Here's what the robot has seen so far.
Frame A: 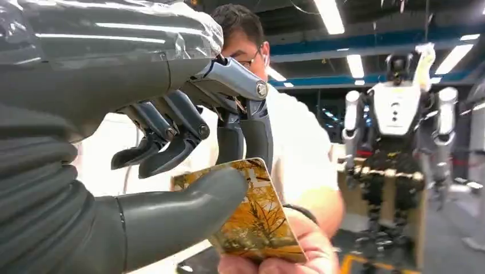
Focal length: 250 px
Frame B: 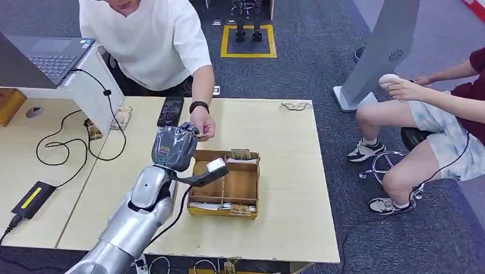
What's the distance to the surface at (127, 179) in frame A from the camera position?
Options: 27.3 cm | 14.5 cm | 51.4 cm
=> 51.4 cm
